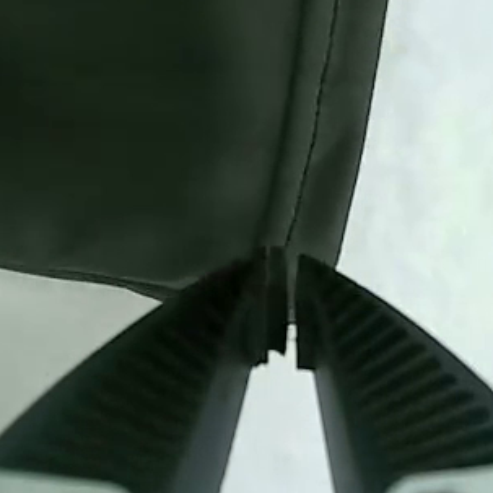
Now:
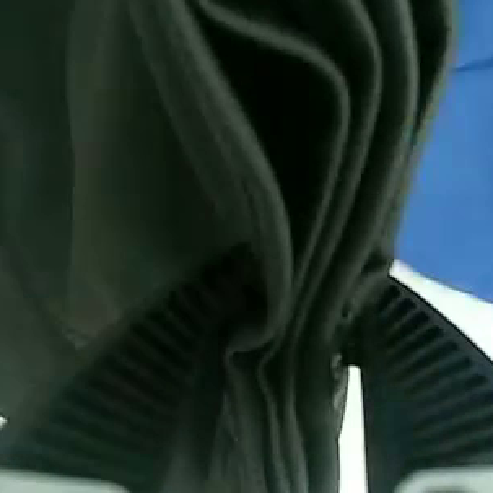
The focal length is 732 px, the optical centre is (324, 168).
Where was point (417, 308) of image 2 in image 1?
on the gripper
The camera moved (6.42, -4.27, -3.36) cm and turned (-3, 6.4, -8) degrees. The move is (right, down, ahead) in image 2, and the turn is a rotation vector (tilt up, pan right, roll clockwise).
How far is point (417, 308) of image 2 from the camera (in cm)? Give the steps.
In image 1: it moves with the camera, so can't triangulate
Depth by eye ≈ 11.4 cm
